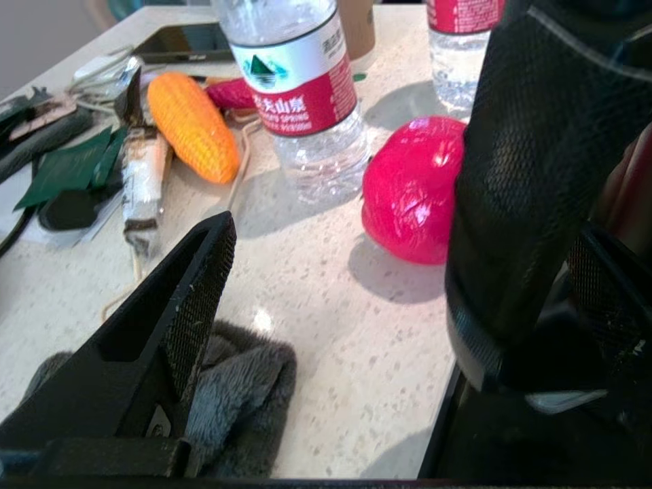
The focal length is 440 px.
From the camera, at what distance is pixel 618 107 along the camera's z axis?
6.1cm

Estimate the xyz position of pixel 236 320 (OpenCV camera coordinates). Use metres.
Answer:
(-0.053, 0.045, 0.268)

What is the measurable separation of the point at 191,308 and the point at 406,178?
14.4 centimetres

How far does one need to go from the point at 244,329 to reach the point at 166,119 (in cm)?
20.8

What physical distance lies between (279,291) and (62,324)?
14.8 cm

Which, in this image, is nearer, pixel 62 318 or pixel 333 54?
pixel 333 54

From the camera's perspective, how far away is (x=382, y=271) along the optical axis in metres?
0.264

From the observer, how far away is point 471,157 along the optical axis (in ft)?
0.305

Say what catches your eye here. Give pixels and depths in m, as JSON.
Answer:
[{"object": "grey cloth", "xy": [240, 400], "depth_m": 0.195}, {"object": "red ball", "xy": [412, 189], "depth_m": 0.213}, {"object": "handle", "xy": [526, 170], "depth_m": 0.076}]

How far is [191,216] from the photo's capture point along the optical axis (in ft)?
1.123

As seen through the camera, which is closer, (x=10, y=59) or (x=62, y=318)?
(x=62, y=318)

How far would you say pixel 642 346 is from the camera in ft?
0.267

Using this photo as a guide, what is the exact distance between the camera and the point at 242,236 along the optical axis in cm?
31.3

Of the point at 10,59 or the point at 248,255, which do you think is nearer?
the point at 248,255

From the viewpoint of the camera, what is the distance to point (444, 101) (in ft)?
1.160

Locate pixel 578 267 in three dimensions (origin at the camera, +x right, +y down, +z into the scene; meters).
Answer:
(0.065, 0.006, 0.108)

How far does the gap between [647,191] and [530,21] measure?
0.221 ft

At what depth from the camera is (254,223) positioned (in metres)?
0.319
